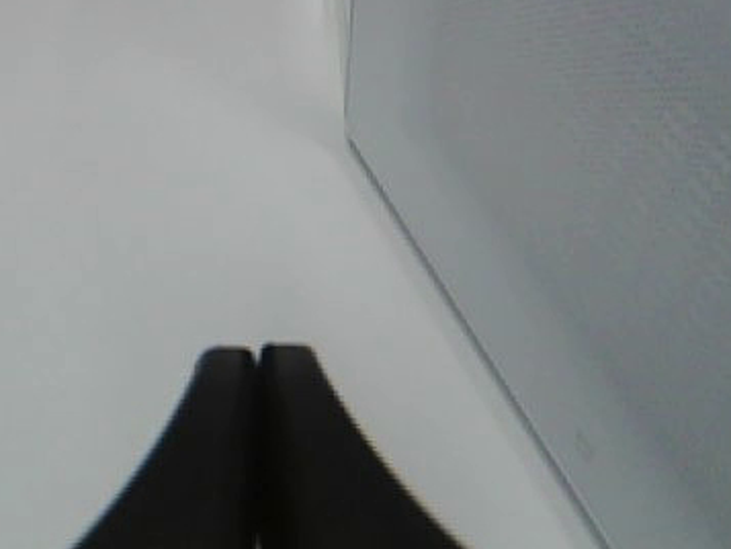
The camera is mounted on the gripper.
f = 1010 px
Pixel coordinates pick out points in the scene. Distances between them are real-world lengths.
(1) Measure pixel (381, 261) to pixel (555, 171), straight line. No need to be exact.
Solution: 12 centimeters
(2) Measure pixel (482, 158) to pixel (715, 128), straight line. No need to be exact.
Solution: 10 centimeters
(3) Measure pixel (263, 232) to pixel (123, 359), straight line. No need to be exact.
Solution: 7 centimeters
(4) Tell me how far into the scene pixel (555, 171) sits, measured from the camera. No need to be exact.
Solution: 26 centimeters
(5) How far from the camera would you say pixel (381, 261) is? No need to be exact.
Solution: 37 centimeters
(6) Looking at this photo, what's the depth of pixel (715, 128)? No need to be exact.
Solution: 20 centimeters
